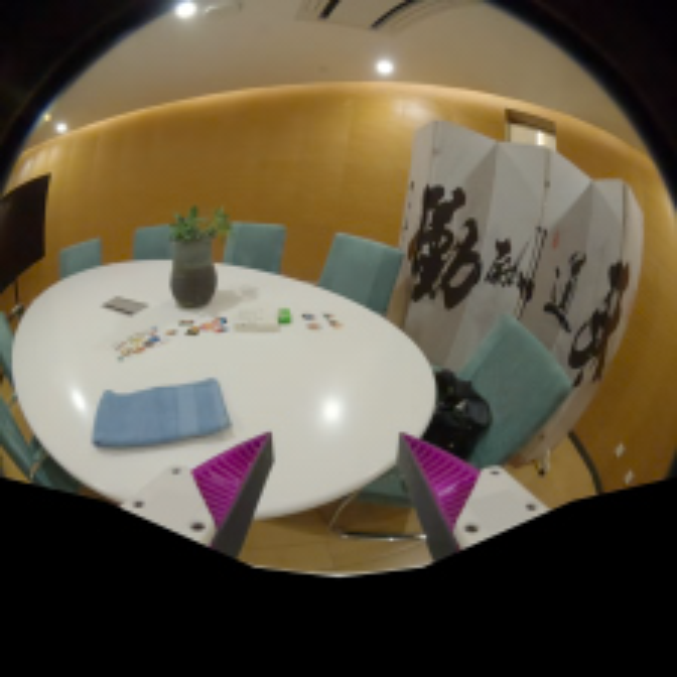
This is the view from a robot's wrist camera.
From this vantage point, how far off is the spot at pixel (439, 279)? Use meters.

1.564 m

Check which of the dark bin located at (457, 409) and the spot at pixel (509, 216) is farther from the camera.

the spot at pixel (509, 216)

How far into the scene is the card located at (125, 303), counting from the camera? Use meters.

0.894 m

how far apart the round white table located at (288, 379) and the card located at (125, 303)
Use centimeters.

90.4 cm

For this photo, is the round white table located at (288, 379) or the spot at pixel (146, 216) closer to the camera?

the round white table located at (288, 379)

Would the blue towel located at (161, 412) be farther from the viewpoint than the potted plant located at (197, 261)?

no

